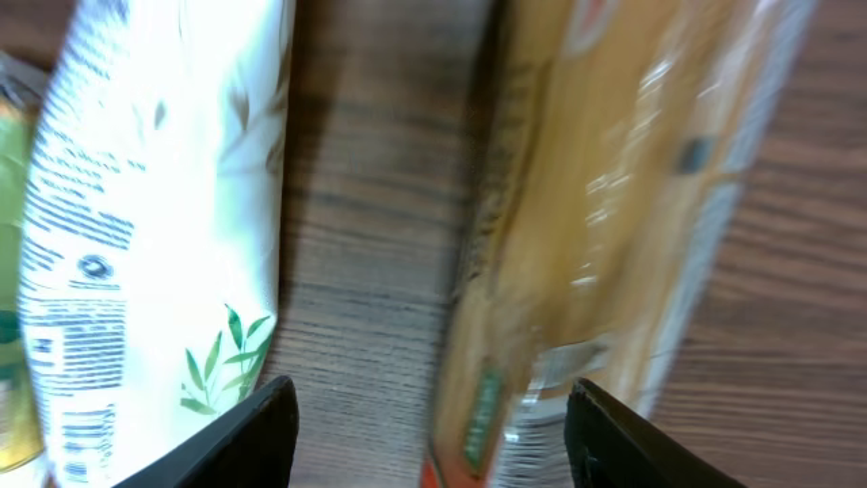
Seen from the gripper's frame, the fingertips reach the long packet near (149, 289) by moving 78 millimetres to the left, 9 millimetres up and 33 millimetres forward.
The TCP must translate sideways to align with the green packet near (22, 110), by 104 millimetres to the left.
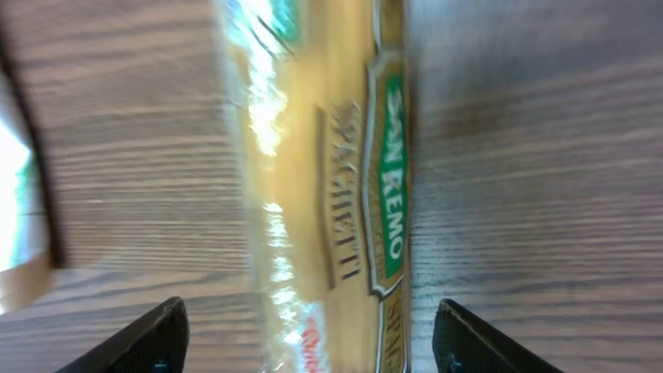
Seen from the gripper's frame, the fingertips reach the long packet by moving 1 millimetre to the right, 64 millimetres up and 14 millimetres forward.
